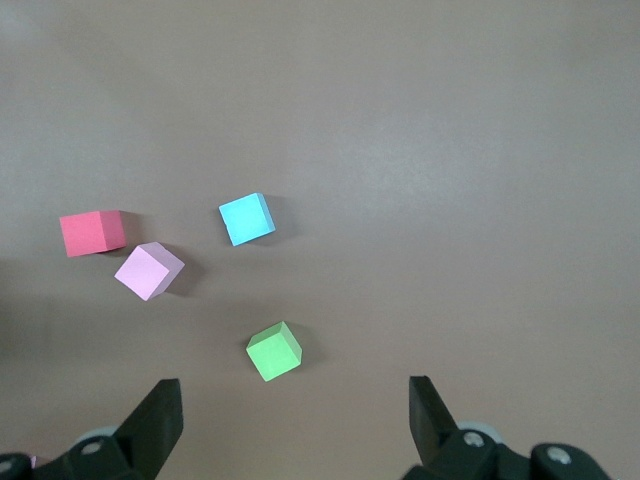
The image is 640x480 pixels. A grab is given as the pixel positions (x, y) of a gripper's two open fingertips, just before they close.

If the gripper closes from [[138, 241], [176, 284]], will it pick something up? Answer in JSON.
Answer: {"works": true}

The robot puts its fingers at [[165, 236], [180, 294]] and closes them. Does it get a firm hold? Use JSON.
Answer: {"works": false, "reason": "slips"}

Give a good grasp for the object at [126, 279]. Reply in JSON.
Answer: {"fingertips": [[149, 239], [162, 297]]}

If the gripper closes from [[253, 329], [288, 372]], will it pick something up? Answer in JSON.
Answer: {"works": true}

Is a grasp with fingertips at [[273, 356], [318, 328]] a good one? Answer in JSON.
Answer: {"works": false, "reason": "finger_hits_object"}

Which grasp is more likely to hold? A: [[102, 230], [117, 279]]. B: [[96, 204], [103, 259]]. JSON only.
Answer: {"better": "B", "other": "finger_hits_object"}

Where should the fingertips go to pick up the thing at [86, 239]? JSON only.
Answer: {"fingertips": [[73, 212], [118, 252]]}

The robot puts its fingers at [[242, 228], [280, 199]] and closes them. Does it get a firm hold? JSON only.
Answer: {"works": false, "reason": "finger_hits_object"}

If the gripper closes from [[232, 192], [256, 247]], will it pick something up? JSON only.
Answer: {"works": true}

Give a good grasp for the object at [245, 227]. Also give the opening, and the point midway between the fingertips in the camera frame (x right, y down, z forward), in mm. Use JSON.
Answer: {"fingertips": [[228, 240], [273, 202]], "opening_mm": 90, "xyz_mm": [-109, -31, 588]}

